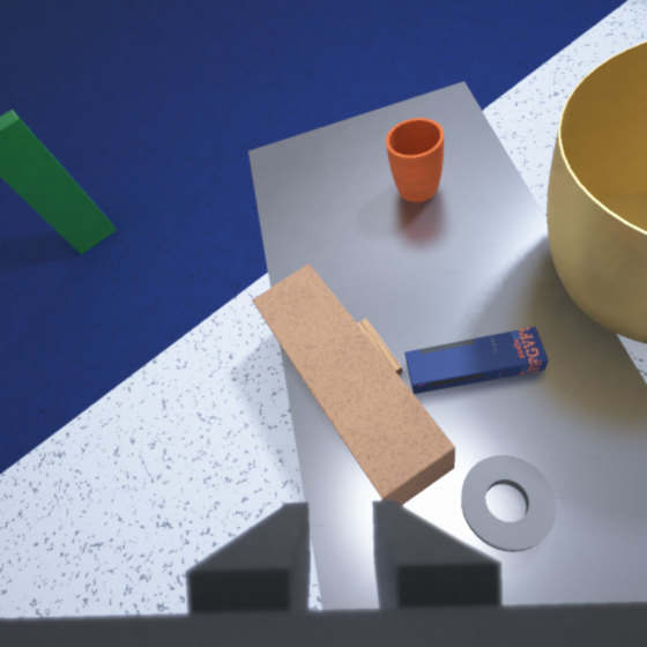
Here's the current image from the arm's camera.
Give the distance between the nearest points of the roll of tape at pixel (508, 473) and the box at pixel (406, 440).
0.01 m
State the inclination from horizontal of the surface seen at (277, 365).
3°
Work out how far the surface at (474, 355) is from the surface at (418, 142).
0.27 m
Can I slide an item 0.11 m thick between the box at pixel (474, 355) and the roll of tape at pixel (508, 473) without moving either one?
no
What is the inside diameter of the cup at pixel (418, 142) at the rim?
0.06 m
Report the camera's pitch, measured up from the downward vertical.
33°
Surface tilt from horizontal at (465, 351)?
0°
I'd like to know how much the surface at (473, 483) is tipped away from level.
0°
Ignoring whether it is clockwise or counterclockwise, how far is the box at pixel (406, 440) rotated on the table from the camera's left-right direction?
59°
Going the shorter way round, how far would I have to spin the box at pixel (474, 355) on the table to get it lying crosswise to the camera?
6°
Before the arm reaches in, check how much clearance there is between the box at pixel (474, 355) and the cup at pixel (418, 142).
0.20 m
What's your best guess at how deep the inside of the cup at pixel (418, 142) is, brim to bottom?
0.07 m
